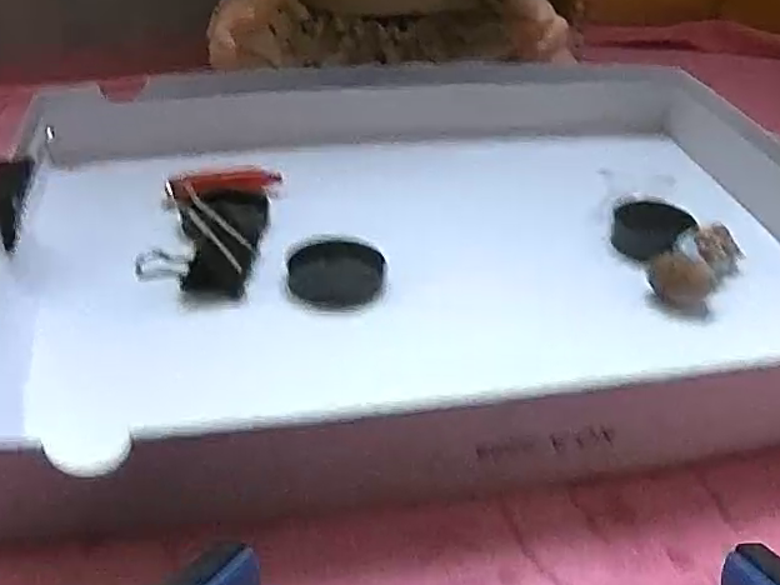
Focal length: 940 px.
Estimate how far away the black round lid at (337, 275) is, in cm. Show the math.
Real size ≈ 3.3 cm
Edges: (286, 275), (385, 275)
Size in the image = 385 − 286 = 99 px
Distance = focal length × real size / size in the image = 940 × 3.3 / 99 = 31.3 cm
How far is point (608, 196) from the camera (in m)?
0.391
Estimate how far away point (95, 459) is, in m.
0.196
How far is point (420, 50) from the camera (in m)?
0.473
